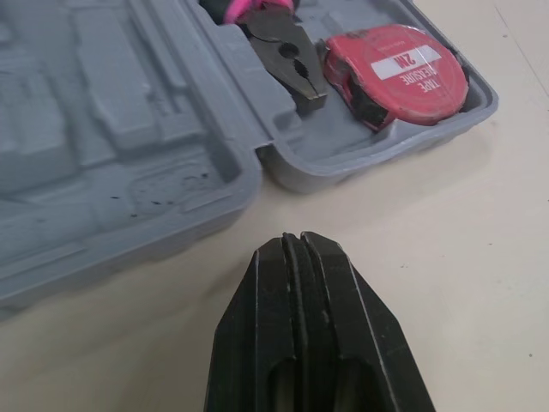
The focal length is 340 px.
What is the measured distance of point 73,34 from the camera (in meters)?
0.12

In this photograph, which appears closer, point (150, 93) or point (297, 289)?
point (297, 289)

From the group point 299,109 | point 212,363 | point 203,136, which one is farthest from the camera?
point 299,109

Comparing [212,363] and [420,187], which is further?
[420,187]

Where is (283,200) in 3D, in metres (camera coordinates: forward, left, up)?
(0.123, -0.004, 0.002)

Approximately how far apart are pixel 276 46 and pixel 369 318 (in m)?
0.12

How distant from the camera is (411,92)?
137mm

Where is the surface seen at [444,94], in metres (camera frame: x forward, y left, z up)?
(0.140, -0.072, 0.047)

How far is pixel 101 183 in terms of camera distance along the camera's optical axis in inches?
4.14

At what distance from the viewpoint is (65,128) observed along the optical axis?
4.14 inches

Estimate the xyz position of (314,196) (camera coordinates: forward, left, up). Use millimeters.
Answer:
(125, -15, 4)

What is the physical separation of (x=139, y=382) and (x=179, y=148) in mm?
71

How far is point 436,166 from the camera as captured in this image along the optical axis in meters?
0.14

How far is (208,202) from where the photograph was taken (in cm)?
9.7

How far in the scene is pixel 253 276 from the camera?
0.238 ft

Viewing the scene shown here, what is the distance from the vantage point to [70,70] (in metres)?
0.12

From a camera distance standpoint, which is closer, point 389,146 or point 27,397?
point 27,397

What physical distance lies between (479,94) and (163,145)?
0.14 meters

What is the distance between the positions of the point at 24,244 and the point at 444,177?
0.498 ft

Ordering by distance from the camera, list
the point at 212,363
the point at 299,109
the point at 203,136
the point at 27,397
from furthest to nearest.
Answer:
the point at 299,109 > the point at 203,136 > the point at 27,397 > the point at 212,363

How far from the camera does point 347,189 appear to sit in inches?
5.09

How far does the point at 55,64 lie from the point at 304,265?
0.11 metres
